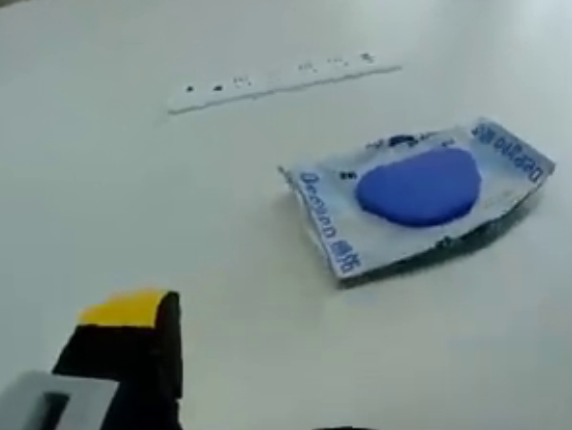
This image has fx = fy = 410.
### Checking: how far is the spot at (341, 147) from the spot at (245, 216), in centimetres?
Approximately 11.8cm.

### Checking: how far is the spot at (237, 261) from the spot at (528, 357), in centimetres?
Approximately 20.7cm.

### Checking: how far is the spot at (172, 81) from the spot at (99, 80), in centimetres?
Approximately 10.9cm.

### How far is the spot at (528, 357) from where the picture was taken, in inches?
Approximately 8.7in.

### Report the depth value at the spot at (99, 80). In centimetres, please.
Approximately 46.7cm.

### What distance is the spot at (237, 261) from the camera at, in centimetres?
Approximately 29.1cm.

